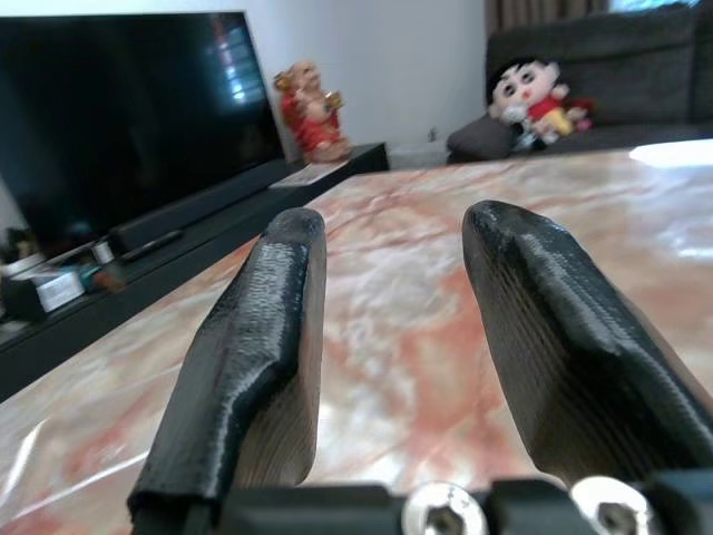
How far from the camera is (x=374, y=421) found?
0.277 meters

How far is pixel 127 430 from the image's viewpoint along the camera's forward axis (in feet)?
1.079

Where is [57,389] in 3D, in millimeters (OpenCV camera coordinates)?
(-268, 119, 411)

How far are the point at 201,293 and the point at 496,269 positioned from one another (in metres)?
0.509

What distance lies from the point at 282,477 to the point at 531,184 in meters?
0.609

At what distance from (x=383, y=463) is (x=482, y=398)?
73 millimetres

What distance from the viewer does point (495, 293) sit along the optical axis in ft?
0.257

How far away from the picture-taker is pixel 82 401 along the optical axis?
1.253ft

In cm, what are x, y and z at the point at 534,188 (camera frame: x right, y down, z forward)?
(23.9, -9.2, 58.6)

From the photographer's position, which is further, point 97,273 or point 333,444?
point 97,273

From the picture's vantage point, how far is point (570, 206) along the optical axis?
506 mm

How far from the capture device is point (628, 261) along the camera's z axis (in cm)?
37.6

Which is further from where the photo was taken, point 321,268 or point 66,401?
point 66,401

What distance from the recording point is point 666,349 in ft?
0.204

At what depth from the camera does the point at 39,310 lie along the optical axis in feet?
3.268

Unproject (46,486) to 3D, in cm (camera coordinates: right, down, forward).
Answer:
(-19.9, 14.9, 29.5)

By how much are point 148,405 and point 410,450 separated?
0.217 meters

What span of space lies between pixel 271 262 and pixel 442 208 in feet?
1.816

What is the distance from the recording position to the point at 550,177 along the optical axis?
2.004 feet

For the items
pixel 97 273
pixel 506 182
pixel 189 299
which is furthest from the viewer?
pixel 97 273

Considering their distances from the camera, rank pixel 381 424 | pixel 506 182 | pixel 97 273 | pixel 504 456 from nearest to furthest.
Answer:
pixel 504 456 → pixel 381 424 → pixel 506 182 → pixel 97 273

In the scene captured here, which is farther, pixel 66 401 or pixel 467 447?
pixel 66 401

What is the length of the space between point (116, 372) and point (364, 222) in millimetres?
357
